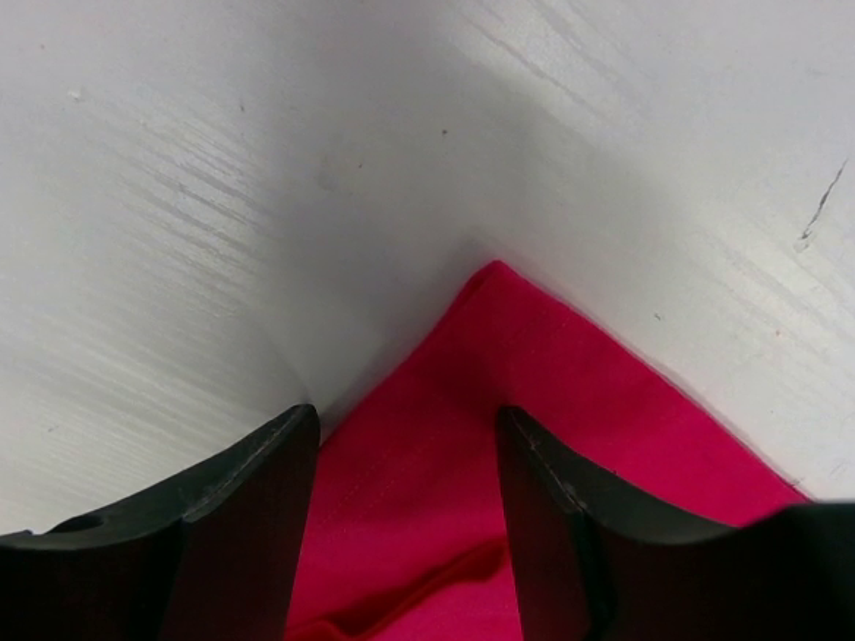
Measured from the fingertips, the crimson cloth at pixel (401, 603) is 7.6 centimetres away.
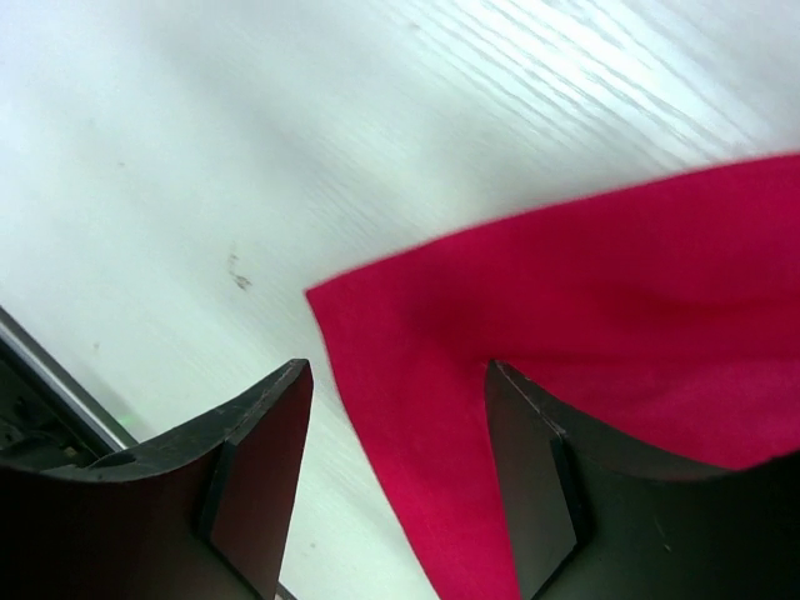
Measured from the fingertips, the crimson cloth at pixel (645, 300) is 8.8 centimetres away.
